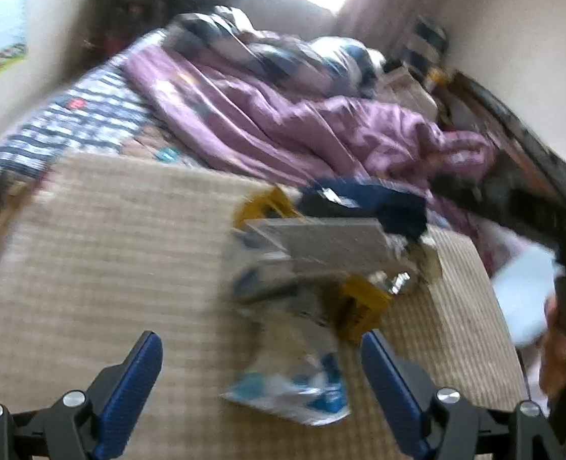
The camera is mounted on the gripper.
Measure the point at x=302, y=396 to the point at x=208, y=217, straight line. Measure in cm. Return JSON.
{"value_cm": 16.5}
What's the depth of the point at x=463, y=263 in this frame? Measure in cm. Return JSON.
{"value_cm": 35.7}
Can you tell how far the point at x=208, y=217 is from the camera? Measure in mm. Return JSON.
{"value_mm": 258}
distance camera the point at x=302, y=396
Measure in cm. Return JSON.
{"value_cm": 15.1}
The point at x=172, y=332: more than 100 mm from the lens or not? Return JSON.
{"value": true}
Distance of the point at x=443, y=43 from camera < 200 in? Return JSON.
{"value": true}
